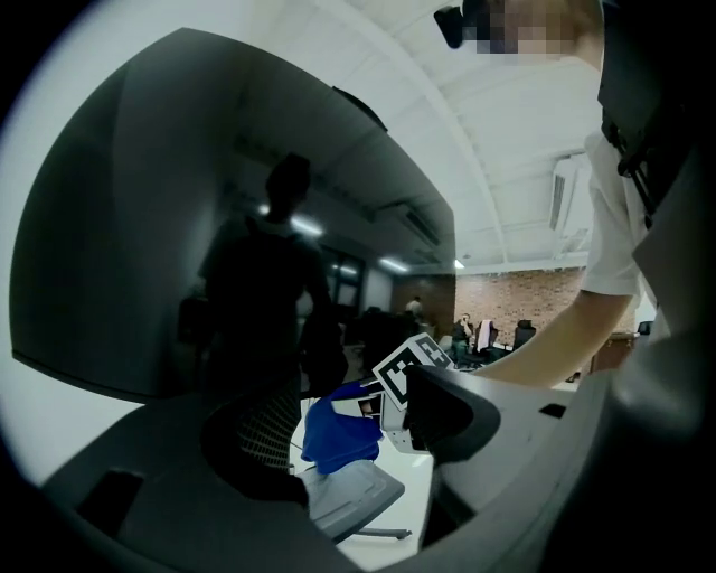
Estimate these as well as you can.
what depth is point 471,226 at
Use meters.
2.61
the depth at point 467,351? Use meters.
3.16
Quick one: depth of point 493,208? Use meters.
1.98
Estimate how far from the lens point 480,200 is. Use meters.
1.96
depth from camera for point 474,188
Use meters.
1.77
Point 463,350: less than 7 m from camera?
Yes
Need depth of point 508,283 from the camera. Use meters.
3.28
